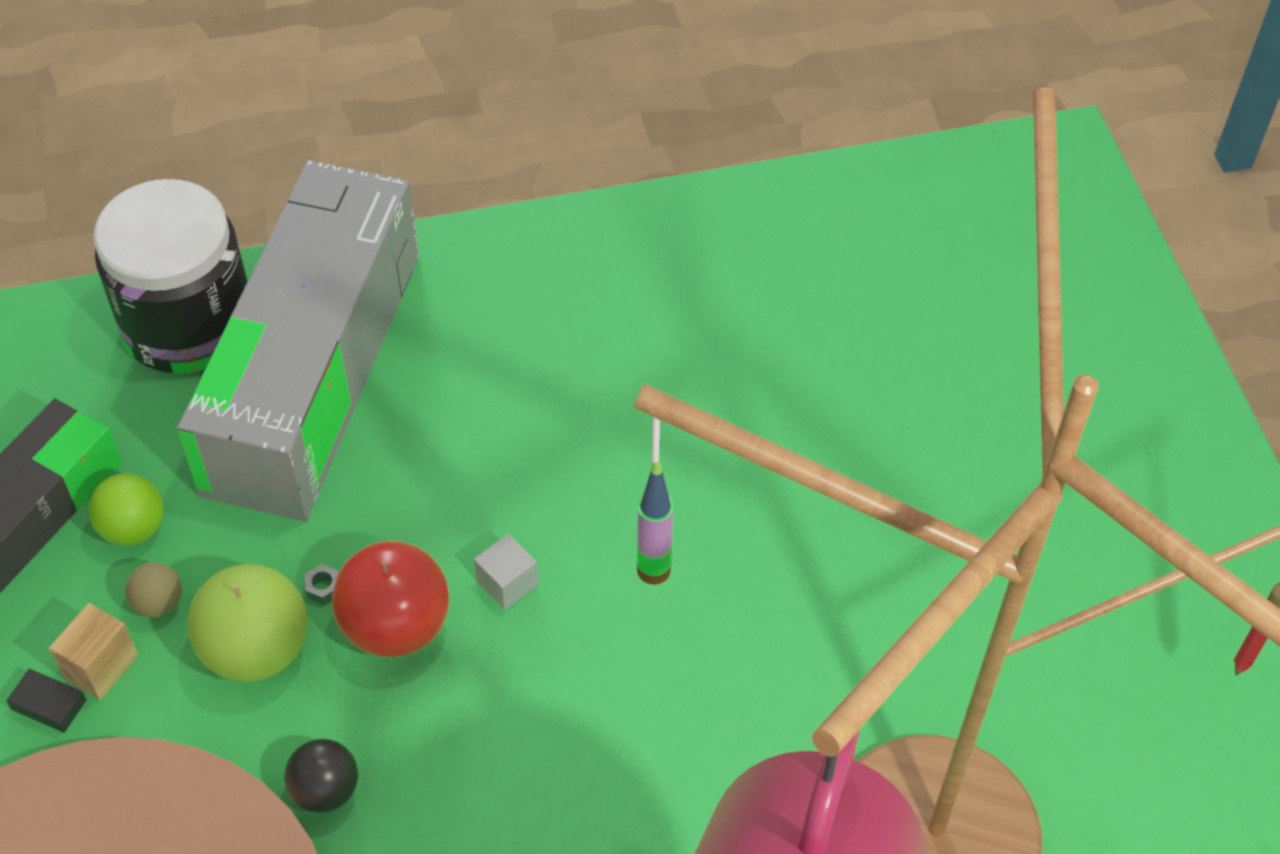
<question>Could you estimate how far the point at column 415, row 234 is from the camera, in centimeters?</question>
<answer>125.5</answer>
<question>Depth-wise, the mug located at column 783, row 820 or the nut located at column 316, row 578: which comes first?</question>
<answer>mug</answer>
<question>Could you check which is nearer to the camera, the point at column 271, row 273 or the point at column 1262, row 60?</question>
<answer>point at column 271, row 273</answer>
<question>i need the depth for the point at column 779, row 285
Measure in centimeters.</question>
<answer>126.5</answer>
